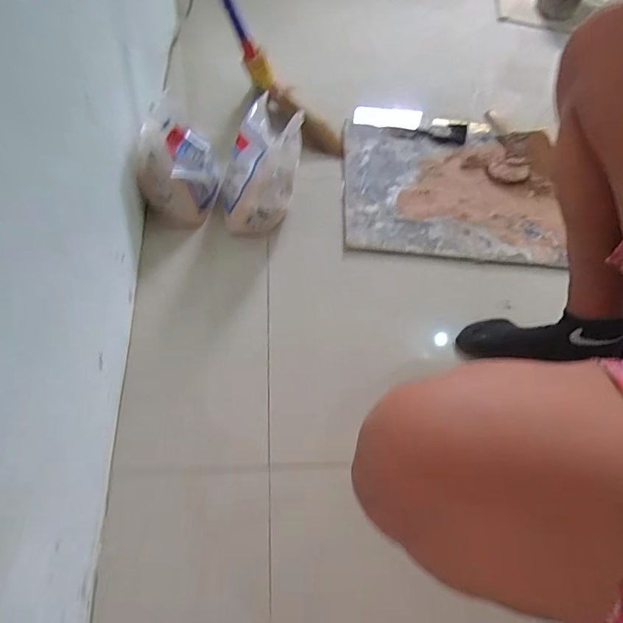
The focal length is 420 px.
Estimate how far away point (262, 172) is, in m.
0.711
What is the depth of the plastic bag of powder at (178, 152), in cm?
75.9
